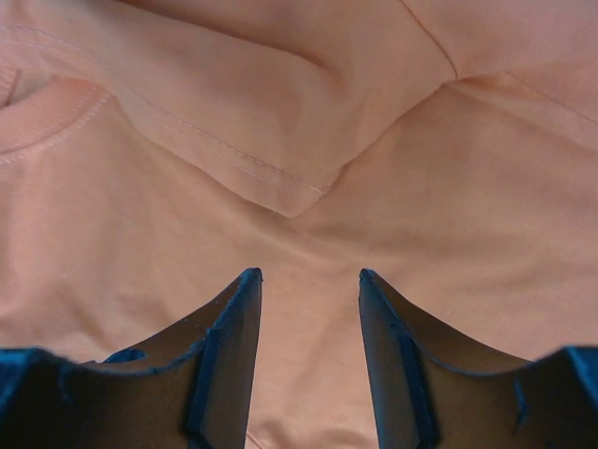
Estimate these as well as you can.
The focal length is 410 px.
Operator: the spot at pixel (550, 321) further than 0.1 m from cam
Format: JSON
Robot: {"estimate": true}
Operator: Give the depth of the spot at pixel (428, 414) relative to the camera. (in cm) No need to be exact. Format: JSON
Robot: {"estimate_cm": 6}
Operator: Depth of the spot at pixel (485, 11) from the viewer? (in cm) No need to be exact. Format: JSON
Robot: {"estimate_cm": 14}
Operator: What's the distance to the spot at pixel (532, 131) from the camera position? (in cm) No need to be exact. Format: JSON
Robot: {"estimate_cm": 15}
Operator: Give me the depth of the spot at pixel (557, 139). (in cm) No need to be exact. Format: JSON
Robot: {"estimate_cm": 15}
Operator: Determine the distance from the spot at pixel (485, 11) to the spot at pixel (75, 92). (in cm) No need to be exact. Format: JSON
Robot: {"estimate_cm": 18}
